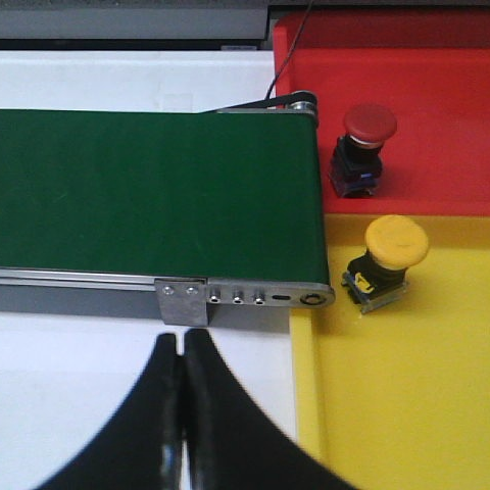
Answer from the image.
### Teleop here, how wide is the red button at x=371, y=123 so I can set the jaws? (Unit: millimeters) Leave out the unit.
37

